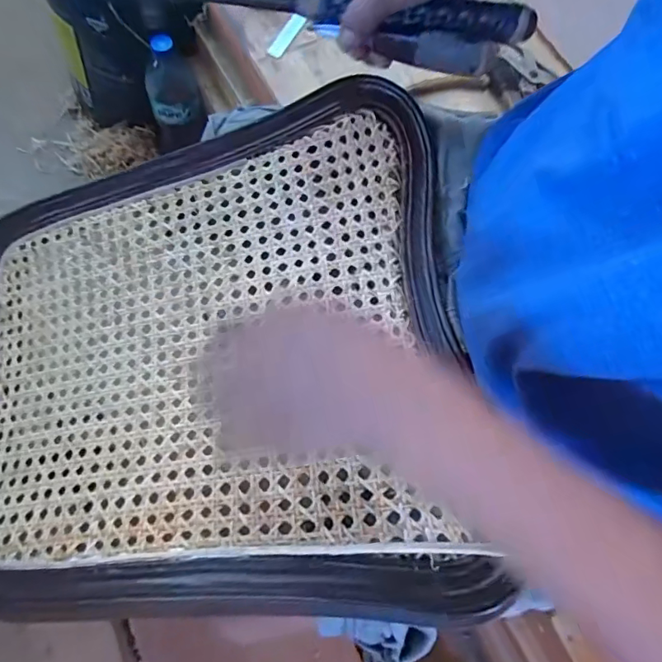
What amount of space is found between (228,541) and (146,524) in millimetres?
70

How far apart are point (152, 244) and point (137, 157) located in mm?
486

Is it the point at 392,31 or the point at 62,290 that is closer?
the point at 392,31

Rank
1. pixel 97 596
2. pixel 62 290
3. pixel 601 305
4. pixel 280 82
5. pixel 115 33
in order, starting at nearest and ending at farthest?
pixel 601 305 < pixel 97 596 < pixel 62 290 < pixel 280 82 < pixel 115 33

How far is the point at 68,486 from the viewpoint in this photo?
396mm

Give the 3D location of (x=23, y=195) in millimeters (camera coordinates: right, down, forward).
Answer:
(-521, -230, 756)

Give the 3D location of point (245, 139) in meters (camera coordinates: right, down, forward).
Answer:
(-0.079, -0.175, 0.418)

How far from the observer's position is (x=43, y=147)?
0.814m

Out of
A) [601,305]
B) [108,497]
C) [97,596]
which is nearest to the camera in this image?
[601,305]

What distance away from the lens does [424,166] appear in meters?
0.404

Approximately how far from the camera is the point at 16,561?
1.231 feet

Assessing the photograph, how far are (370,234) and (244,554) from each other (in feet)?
0.855

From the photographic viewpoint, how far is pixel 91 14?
60.6 centimetres

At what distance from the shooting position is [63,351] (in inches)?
17.40

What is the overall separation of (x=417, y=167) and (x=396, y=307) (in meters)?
0.123

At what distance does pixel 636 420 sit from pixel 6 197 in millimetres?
933

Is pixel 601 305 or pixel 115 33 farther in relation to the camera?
pixel 115 33

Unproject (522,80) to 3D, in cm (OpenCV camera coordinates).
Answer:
(24.2, -32.1, 60.3)

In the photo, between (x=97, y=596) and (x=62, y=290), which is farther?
(x=62, y=290)

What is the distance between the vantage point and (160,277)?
42.8cm

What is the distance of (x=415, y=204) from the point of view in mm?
403

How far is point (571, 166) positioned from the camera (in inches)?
10.14

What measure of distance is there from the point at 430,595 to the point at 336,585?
0.057 meters
